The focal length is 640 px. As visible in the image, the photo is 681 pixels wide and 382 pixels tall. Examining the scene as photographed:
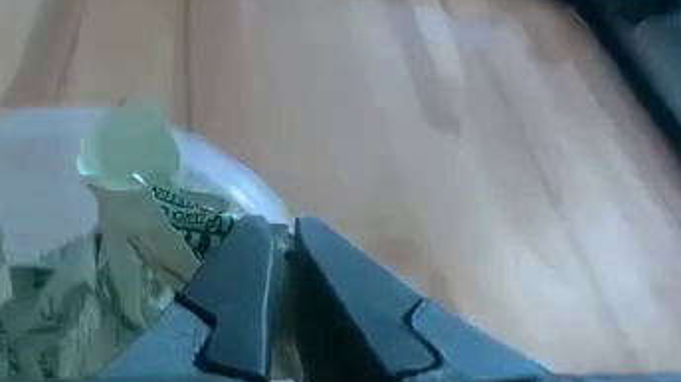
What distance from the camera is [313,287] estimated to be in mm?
90

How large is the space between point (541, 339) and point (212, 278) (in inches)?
10.09

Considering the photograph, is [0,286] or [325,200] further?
[325,200]

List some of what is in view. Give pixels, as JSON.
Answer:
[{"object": "single sachet", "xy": [189, 218]}]

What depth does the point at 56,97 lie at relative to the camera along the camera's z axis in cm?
26.1

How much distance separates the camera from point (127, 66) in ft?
0.961

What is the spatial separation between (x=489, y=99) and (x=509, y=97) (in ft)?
0.062

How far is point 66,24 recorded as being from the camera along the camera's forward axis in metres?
0.290

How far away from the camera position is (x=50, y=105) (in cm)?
25.7

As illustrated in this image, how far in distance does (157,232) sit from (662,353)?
29.6cm

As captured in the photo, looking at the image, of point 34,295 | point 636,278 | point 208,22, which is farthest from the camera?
point 636,278

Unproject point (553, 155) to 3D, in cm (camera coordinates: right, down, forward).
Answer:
(12.5, -2.3, 41.4)

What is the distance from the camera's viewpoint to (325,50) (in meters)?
0.377

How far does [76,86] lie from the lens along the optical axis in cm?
26.9

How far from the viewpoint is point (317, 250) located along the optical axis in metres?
0.094

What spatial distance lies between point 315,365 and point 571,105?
415mm

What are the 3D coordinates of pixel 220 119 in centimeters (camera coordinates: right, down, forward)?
(-5.7, -3.4, 30.0)

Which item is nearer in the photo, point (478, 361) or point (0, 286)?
point (478, 361)
